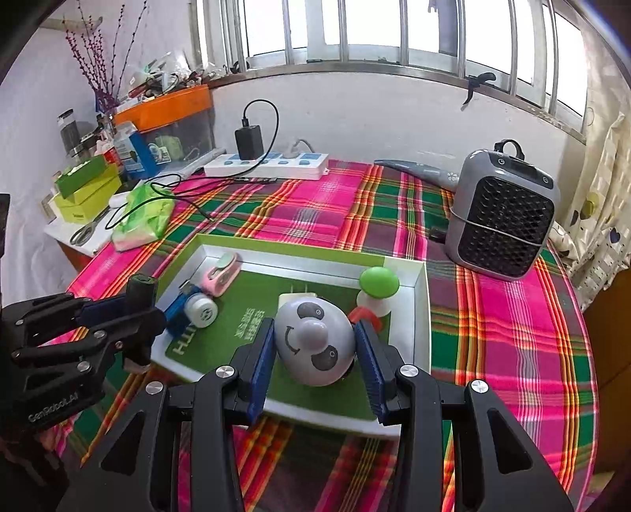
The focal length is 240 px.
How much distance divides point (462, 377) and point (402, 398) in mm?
132

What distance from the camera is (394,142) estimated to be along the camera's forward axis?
50.9cm

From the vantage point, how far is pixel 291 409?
0.492ft

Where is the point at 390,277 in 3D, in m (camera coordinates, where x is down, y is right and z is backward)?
(0.011, 0.063, -0.192)

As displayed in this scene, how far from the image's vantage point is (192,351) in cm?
18.3

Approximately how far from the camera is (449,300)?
0.686 ft

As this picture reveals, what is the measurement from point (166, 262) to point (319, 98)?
49.8 cm

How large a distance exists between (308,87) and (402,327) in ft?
1.86

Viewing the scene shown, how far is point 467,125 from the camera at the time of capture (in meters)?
0.41

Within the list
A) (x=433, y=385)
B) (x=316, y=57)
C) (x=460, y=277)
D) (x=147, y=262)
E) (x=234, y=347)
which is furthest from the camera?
(x=316, y=57)

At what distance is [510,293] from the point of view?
0.21 meters

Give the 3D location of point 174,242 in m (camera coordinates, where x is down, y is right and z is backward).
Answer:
(-0.031, -0.194, -0.300)

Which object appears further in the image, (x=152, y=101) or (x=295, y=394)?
(x=152, y=101)

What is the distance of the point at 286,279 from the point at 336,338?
139 mm

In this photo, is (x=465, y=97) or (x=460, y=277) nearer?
(x=460, y=277)

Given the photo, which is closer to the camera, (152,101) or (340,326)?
(340,326)

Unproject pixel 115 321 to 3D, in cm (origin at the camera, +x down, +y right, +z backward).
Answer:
(3.2, -11.0, -9.9)

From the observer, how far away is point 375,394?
7.5cm

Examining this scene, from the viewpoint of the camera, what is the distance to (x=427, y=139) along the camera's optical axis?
0.47 metres

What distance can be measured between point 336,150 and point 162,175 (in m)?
0.47

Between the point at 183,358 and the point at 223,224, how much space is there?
0.19 m

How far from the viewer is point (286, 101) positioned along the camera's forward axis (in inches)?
20.23

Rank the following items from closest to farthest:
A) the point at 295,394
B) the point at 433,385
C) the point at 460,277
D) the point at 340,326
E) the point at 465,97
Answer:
1. the point at 433,385
2. the point at 340,326
3. the point at 295,394
4. the point at 460,277
5. the point at 465,97
